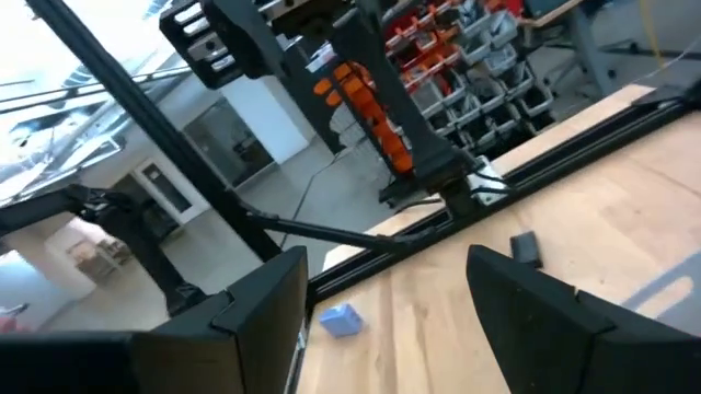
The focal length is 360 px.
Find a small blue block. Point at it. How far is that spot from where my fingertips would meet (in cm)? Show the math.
Where the fingertips would meet: pixel (386, 260), depth ≈ 10.9 cm
Small blue block: pixel (342, 322), depth ≈ 58.4 cm
Forward = object depth − fingertip depth = 58.4 − 10.9 = 47.5 cm
Right of the fingertips ≈ -2.7 cm
Down from the fingertips ≈ 18.3 cm
Straight-line distance = √(forward² + right² + down²) = √(47.5² + (-2.7)² + 18.3²) = 51.0 cm
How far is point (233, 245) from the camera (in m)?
4.22
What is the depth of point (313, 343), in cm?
63.6
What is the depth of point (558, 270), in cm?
44.8
